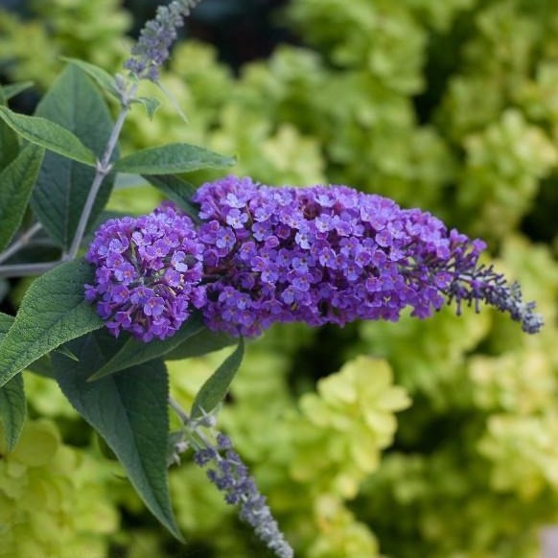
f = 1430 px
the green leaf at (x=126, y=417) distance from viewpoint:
50.8 centimetres
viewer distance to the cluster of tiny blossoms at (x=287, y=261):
50.0 centimetres
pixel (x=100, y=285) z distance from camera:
48.1 centimetres
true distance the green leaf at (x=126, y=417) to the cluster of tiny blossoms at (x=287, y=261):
8.0 centimetres
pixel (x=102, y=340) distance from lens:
51.5 centimetres
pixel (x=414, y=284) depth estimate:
51.5 centimetres
